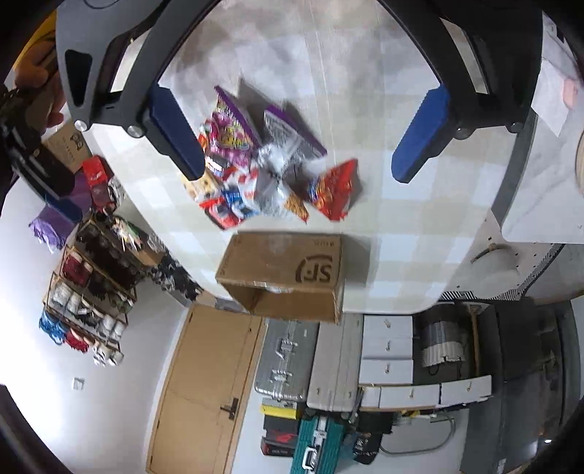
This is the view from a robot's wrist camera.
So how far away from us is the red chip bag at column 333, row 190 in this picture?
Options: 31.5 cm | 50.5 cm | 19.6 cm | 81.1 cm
31.5 cm
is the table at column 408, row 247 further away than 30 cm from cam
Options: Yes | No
Yes
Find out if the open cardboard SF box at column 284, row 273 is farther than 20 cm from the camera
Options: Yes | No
Yes
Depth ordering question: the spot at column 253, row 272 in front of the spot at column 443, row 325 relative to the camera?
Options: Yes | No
Yes
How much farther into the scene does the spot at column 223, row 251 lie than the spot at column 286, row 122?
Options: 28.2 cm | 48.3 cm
28.2 cm
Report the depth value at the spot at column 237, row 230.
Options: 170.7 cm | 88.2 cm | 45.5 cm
45.5 cm
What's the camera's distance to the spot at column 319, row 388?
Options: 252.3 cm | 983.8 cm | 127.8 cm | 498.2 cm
127.8 cm
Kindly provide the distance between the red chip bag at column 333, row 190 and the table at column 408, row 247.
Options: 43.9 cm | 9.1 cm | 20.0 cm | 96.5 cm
20.0 cm
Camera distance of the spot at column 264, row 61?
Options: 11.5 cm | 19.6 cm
19.6 cm
